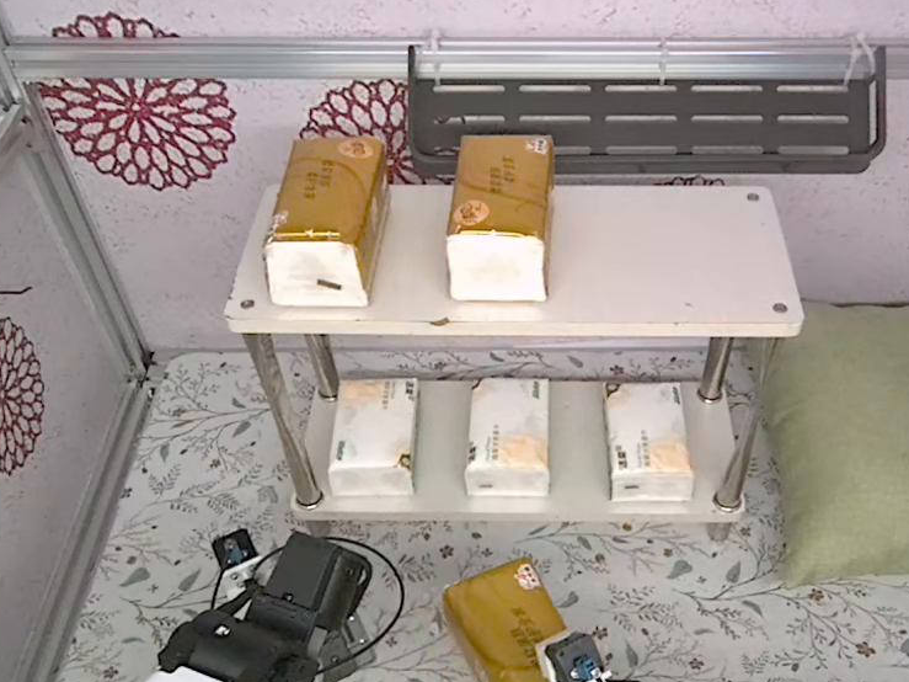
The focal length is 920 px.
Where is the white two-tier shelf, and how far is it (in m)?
(610, 398), 1.039 m
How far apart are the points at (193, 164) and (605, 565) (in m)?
0.66
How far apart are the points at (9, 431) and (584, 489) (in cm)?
62.9
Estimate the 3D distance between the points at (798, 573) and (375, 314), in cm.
50.9
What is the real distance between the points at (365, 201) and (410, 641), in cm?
45.9
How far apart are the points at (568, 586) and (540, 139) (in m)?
0.47
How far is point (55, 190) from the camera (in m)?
1.04
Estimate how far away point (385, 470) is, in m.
0.98
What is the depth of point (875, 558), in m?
0.94
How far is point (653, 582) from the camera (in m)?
1.02
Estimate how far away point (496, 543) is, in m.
1.04
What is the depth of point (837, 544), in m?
0.94
